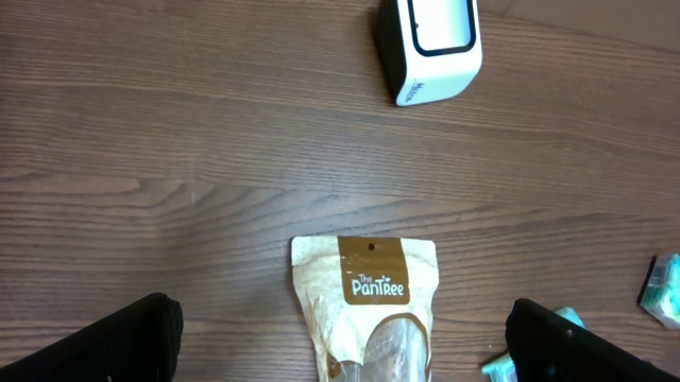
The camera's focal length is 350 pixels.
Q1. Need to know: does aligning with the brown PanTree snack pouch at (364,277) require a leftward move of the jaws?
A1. no

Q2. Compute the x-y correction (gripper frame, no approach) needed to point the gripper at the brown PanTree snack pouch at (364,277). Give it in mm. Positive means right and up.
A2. (22, -136)

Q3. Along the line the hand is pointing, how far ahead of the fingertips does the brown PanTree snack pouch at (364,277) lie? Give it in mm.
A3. 178

